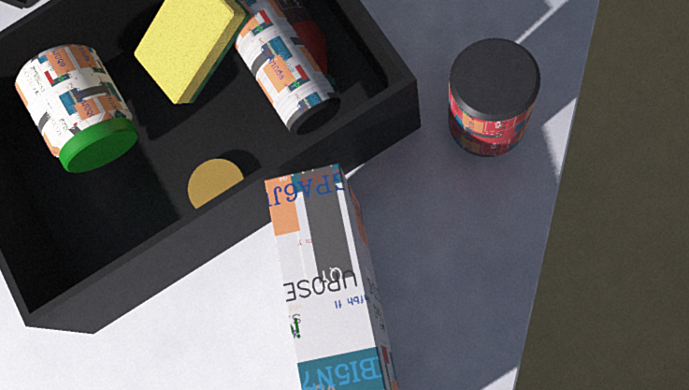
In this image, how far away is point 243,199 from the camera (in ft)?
2.00

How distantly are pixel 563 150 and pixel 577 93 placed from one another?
58 mm

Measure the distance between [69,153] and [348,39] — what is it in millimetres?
296

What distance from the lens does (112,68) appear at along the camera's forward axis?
765 millimetres

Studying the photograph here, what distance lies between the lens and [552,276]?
4.585ft

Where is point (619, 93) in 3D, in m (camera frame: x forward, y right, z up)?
(1.465, 0.555, 0.204)

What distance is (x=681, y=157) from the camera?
1.42 m

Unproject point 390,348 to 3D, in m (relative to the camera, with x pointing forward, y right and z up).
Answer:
(0.657, 0.042, -0.139)

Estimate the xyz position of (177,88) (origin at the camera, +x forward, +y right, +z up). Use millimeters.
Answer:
(645, -151, 96)

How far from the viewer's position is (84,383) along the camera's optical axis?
2.265ft

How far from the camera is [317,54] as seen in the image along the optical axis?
0.68m

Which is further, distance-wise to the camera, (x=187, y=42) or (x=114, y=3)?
(x=114, y=3)

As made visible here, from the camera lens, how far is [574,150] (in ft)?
4.76

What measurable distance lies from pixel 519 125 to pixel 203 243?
0.30 meters

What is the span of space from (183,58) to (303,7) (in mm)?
136

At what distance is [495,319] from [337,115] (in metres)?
0.25

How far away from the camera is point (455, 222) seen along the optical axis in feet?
2.23

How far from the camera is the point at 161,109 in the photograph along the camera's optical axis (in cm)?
74.6

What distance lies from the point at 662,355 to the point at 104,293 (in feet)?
3.57
